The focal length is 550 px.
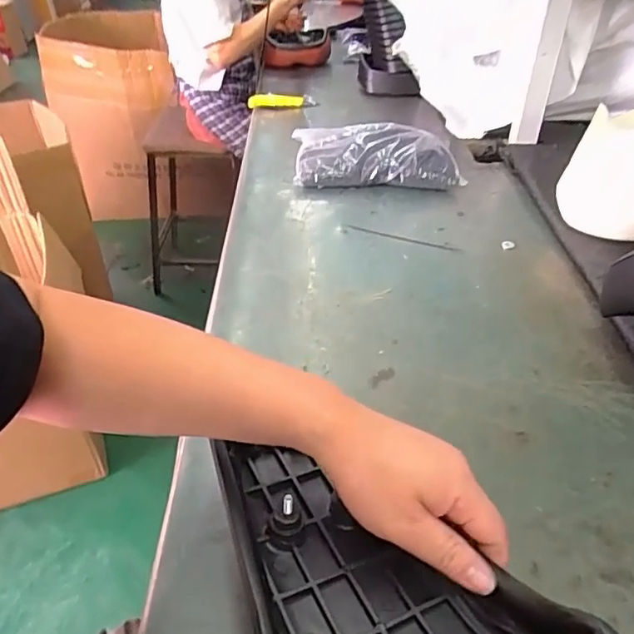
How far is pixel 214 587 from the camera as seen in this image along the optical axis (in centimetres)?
40.5

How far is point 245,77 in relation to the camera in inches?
60.98

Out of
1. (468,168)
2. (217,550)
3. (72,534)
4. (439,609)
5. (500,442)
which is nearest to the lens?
(439,609)

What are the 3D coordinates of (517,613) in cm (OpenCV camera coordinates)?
(11.5, 16.9, 31.3)

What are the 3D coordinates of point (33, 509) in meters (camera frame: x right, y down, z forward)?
(-0.677, 0.460, 1.313)

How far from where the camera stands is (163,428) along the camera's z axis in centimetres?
38.2

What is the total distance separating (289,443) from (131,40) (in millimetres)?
2369

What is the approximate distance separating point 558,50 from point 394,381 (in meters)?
0.682

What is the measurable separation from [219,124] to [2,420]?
141.8 centimetres

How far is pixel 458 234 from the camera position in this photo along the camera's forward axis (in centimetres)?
80.4

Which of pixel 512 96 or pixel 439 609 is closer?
pixel 439 609

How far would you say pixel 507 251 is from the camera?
2.503ft

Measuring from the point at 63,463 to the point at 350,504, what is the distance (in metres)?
1.124

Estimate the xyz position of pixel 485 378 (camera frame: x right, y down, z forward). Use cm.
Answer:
(17.5, 6.4, 57.1)

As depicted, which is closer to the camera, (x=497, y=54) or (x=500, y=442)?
(x=500, y=442)

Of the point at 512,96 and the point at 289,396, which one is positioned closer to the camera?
the point at 289,396

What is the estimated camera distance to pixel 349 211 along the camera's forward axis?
88.8cm

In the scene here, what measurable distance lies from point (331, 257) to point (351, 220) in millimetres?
126

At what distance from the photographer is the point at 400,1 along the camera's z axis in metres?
0.940

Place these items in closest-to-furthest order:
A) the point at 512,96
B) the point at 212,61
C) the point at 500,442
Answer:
the point at 500,442
the point at 512,96
the point at 212,61

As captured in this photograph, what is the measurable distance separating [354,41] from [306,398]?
58.93 inches

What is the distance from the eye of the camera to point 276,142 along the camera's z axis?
1206 mm

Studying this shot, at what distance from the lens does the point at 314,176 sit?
3.046ft
